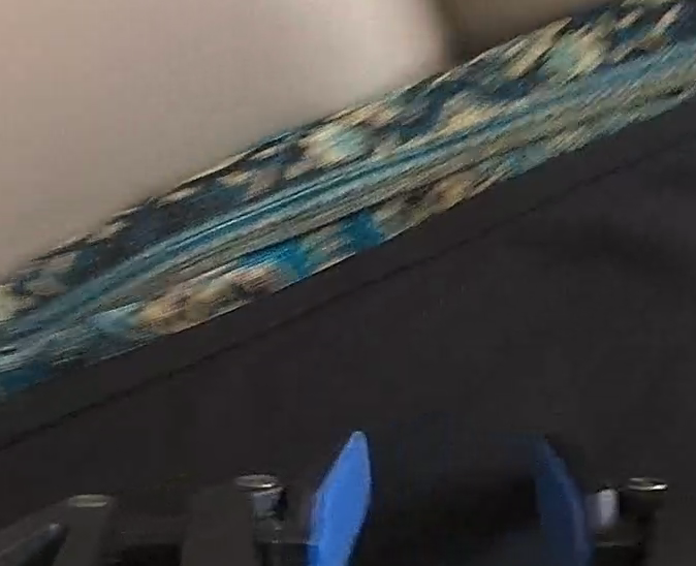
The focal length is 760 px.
### Distance, the spot at pixel x=100, y=453 to the spot at pixel x=248, y=13 (inches)?
about 5.4 inches

### depth from camera for the spot at pixel x=248, y=13
I need it in inches.
about 9.0 inches

### How far away from the viewer does the spot at pixel x=338, y=197 sit (inches)?
about 9.5 inches

### Who is nearer to the camera, the spot at pixel x=533, y=221 or the spot at pixel x=298, y=99?
the spot at pixel x=533, y=221

### Pick the nearer of the spot at pixel x=100, y=453 and the spot at pixel x=622, y=558.
the spot at pixel x=622, y=558

